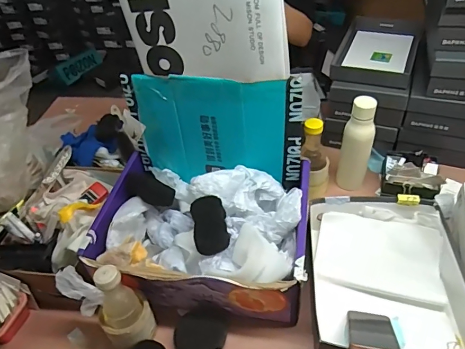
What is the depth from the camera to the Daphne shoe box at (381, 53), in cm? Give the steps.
Opposite edges: (338, 48), (415, 58)
Actual size across the line of sight ≈ 20.3 cm
Size in the image = √((415 − 338)² + (58 − 48)²) = 78 px
Focal length ≈ 390 px
Depth = focal length × actual size / size in the image = 390 × 20.3 / 78 = 101.5 cm
